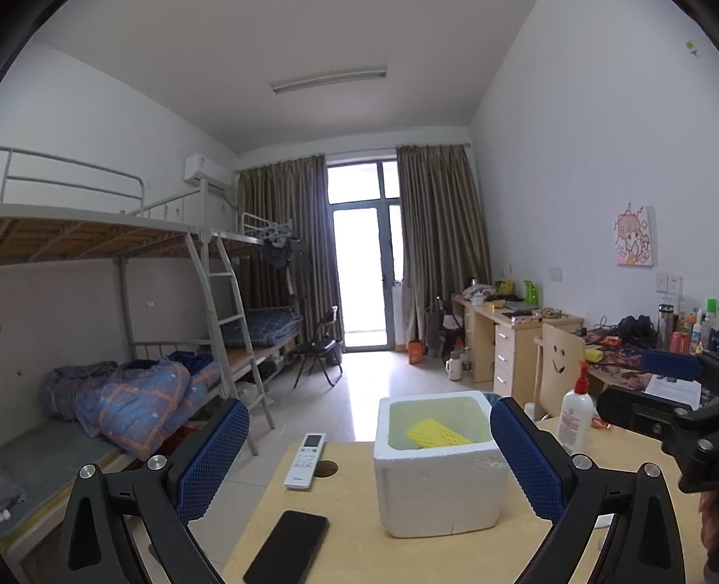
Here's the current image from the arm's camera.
Q1. Using depth, how far is the surface at column 616, row 295 from the surface at column 219, row 197? Reply in plain English.
A1. The surface at column 219, row 197 lies at a distance from the surface at column 616, row 295 of about 4.11 m.

Q2. In terms of depth, which comes first from the camera: the surface at column 300, row 300 or the surface at column 443, row 520? Reply in plain English.
A2. Out of the surface at column 300, row 300 and the surface at column 443, row 520, closest to the camera is the surface at column 443, row 520.

Q3. How far back from the lens is the surface at column 467, row 365? Reply in plain English.
A3. The surface at column 467, row 365 appears at a camera distance of 2.61 m.

Q4. What is the distance between the camera and the surface at column 360, row 89? Reply in plain English.
A4. The scene depth at the surface at column 360, row 89 is 2.60 m.

